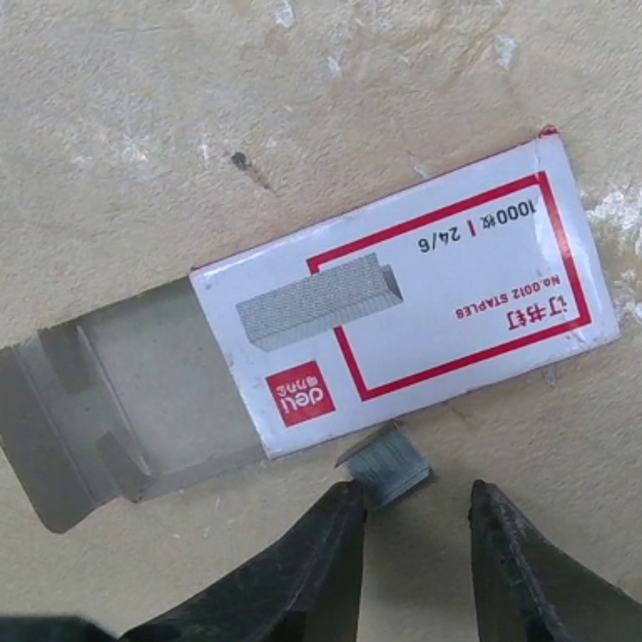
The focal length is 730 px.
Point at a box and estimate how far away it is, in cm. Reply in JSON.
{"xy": [435, 293], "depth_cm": 12.4}
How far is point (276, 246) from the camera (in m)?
0.124
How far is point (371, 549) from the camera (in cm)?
15.5
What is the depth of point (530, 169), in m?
0.118
